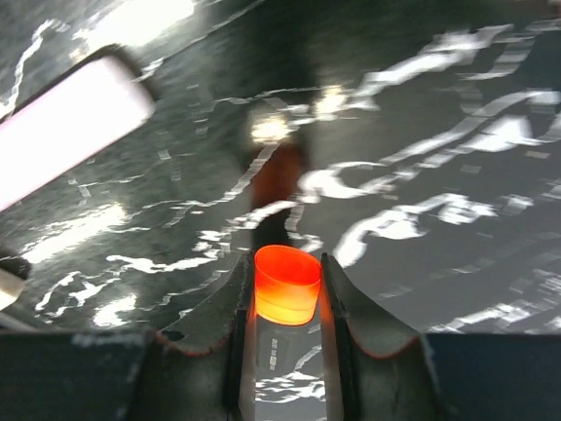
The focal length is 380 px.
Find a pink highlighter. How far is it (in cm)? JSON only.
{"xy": [100, 102], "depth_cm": 11.8}
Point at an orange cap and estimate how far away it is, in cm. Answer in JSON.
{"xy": [286, 272], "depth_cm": 13.2}
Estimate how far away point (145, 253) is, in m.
0.185
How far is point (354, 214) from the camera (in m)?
0.181
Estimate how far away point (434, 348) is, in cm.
3.7
